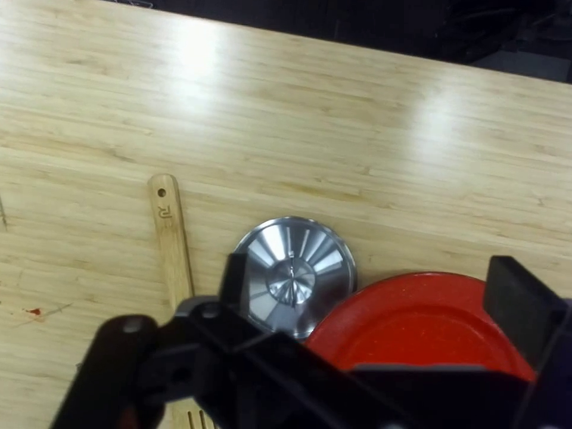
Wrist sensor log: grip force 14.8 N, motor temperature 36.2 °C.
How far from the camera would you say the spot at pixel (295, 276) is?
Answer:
~403 millimetres
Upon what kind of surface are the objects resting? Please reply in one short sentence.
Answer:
The objects are resting on a light wooden surface.
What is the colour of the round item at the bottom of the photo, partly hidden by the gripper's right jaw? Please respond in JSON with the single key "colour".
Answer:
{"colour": "red"}
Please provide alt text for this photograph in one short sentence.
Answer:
A robotic gripper is positioned above a wooden utensil, a shiny metal disc and a red dish on a tabletop.
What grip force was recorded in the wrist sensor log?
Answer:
14.8 N
